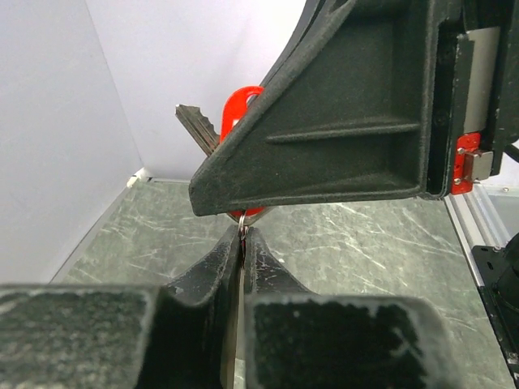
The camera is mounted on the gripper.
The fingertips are 34.9 cm off the table.
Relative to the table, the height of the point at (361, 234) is 0.0 cm.
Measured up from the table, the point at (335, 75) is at 42.2 cm.
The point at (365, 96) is 41.6 cm above the table.
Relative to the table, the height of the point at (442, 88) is 42.1 cm.
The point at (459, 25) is 43.7 cm above the table.
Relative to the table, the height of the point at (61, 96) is 25.3 cm.
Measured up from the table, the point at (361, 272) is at 0.0 cm.
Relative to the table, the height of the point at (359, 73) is 42.2 cm.
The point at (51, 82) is 28.2 cm above the table.
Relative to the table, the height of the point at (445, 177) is 39.6 cm.
